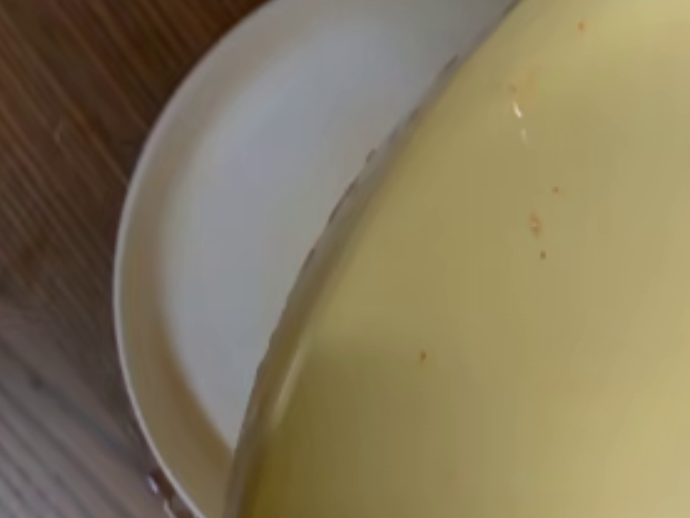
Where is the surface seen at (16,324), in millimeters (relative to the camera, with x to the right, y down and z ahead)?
(-100, 20, 235)

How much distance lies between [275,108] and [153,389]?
0.090m

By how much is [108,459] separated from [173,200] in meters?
0.083

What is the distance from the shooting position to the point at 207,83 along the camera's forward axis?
0.224 m

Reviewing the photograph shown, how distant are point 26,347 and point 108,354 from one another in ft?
0.084

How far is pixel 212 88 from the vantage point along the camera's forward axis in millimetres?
228

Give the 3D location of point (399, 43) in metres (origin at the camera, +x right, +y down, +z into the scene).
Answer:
(0.015, -0.062, 0.242)

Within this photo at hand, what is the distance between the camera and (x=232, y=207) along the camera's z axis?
0.240 meters

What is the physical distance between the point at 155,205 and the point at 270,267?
0.128 ft

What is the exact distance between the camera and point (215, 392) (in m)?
0.241

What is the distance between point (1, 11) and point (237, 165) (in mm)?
84

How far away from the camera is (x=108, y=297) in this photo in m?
0.237

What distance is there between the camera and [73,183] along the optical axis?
23.4 cm

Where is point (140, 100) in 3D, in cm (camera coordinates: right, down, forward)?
(-6.1, -4.7, 23.5)

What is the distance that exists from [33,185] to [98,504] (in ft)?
0.329

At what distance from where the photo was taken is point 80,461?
24.0 cm

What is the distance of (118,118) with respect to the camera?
9.22 inches

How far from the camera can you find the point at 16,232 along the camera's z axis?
23.3 centimetres
